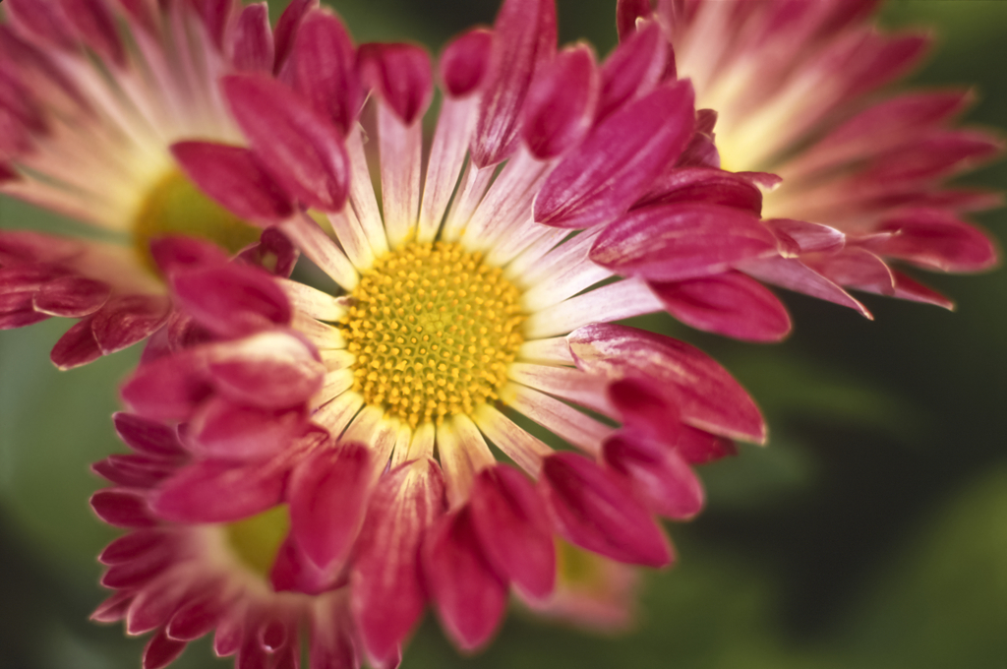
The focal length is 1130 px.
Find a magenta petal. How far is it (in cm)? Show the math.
Position in the image: (392, 554)
Edge pixels: (373, 655), (415, 461)
Size in pixels = sqrt((415 - 373)**2 + (655 - 461)**2) = 198 px
True size ~ 1.4 cm
Distance from the camera = focal length * true size / size in pixels = 1130 * 1.4 / 198 = 8.0 cm
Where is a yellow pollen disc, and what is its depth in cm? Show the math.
Position in the image: (432, 333)
Edge pixels: (382, 405), (480, 254)
Size in pixels = sqrt((480 - 382)**2 + (405 - 254)**2) = 180 px
True size ~ 1.5 cm
Distance from the camera = focal length * true size / size in pixels = 1130 * 1.5 / 180 = 9.4 cm
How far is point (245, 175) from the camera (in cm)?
7.8
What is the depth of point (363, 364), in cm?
9.4
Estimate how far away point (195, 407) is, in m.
0.073
